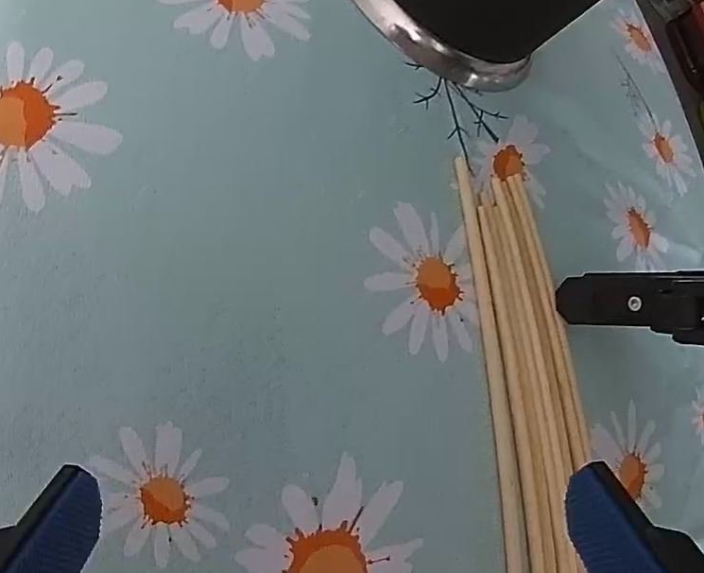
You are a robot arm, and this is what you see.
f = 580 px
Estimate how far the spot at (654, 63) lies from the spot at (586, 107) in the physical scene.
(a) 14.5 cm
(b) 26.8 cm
a
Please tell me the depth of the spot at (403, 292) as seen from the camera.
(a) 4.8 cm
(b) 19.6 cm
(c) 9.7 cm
b
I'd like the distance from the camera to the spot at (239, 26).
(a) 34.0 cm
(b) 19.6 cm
b
